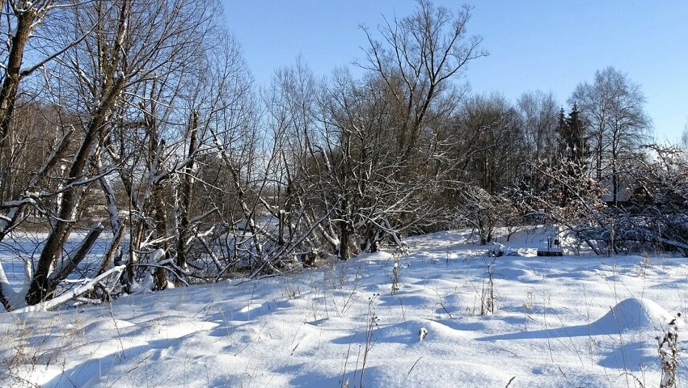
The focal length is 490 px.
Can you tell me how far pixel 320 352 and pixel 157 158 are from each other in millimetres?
5936

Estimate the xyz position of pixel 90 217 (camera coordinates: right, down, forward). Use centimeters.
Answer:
(-463, 44, 932)

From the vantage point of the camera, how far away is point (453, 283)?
569 cm

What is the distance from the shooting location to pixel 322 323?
4068 millimetres

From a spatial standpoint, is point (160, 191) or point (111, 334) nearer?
point (111, 334)

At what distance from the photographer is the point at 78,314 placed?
5.35 meters

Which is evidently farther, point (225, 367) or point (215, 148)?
point (215, 148)

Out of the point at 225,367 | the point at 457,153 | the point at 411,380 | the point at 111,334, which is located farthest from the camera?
the point at 457,153

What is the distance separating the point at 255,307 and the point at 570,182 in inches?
406

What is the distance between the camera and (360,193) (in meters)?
11.7

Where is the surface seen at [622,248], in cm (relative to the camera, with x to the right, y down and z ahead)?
(612, 120, 1028)

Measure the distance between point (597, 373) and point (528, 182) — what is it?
58.5ft

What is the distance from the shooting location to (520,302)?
4.36m

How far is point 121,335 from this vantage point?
4.08 meters

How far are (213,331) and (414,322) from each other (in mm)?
1593

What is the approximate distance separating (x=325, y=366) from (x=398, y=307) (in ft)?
5.84

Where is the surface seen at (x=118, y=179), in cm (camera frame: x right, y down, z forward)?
(-386, -26, 871)

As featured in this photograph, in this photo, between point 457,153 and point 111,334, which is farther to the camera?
point 457,153

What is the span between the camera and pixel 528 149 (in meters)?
40.6

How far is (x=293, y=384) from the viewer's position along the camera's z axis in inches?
106

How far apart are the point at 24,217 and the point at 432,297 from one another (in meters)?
5.86

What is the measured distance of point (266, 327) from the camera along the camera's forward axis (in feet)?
12.8

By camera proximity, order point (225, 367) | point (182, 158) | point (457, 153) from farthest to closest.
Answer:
point (457, 153) > point (182, 158) > point (225, 367)
